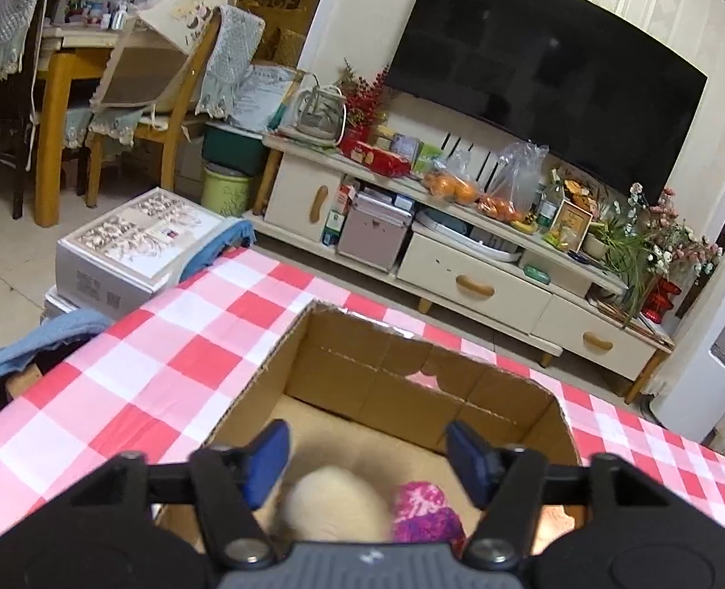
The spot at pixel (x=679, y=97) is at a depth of 1088 mm.
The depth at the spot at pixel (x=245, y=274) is 483 mm.
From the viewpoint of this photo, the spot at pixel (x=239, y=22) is 1148 mm away.
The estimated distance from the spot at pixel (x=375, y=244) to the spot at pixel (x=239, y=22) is 914 mm.
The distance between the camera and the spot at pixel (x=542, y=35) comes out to 1166 mm.
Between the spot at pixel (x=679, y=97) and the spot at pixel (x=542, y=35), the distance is 572 mm.
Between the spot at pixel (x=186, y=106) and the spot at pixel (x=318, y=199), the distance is 565 mm.
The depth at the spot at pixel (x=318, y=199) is 1371 mm.
